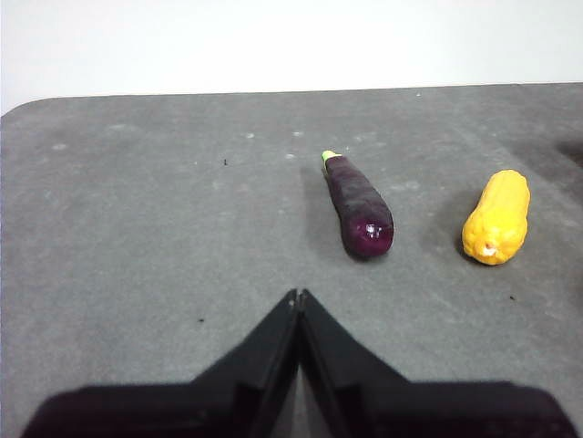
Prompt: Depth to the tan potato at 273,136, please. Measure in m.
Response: I can't spot any tan potato.

